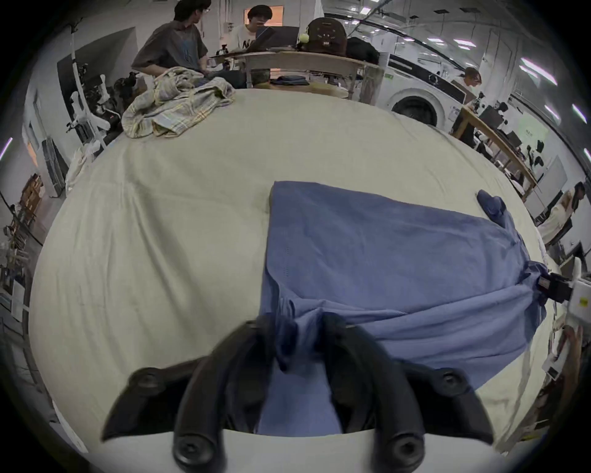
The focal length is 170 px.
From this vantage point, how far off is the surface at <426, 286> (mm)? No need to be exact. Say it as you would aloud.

One hundred forty-eight millimetres.

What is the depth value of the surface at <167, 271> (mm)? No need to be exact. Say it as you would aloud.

One hundred forty millimetres.

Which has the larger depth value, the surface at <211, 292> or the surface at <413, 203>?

The surface at <413, 203>.

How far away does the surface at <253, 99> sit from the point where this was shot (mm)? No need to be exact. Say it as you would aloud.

Four hundred eleven millimetres.

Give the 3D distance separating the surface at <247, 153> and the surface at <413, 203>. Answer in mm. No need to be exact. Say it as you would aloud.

Two hundred fifty-seven millimetres.

